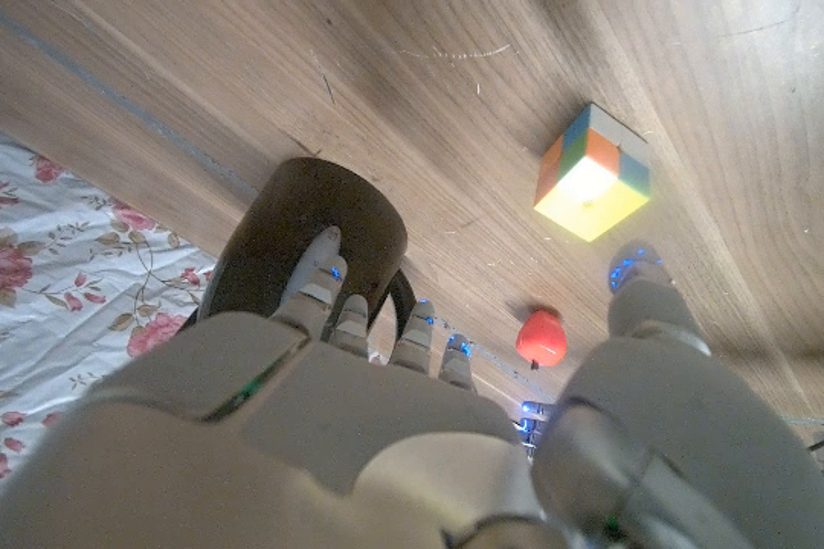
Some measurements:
Which of the cube at (594, 171) or the red apple could a straight wire from the camera reach only using the longer length?
(a) the red apple
(b) the cube
(a) the red apple
Shifting the cube at (594, 171) which way, right or left in the camera view, would widen the horizontal gap between it and the kettle?
(a) left
(b) right
(b) right
Scanning the photo from top to bottom, which of the kettle or the red apple would you reach last?
(a) the kettle
(b) the red apple
(b) the red apple
Could the gripper sweep through the whole left half of the photo and hit the red apple?
(a) yes
(b) no
(b) no
To make the kettle's bounding box enclose the cube at (594, 171) as well, do you extend it on the right or left side?
(a) right
(b) left
(a) right
If an ultrasonic sensor beside the lens pinged both, which echo would return first: the cube at (594, 171) or the red apple?
(a) the red apple
(b) the cube
(b) the cube
